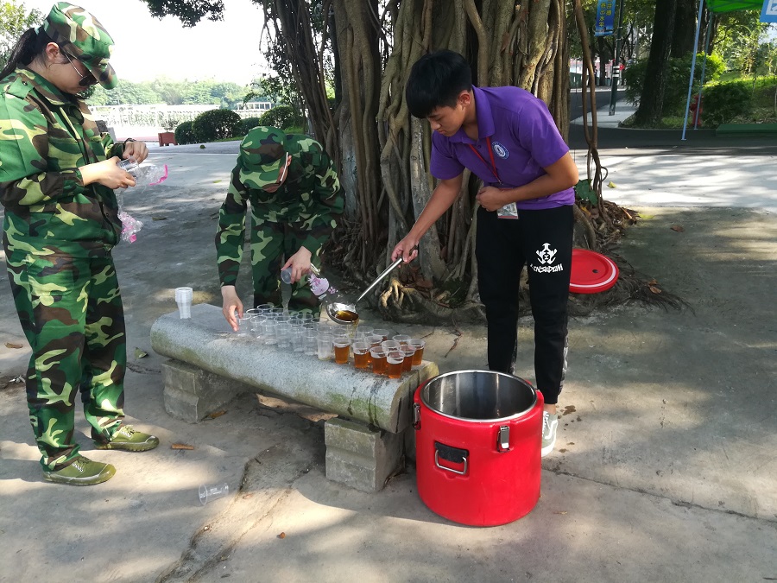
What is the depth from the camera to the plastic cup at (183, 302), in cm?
270.6
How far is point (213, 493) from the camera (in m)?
2.013
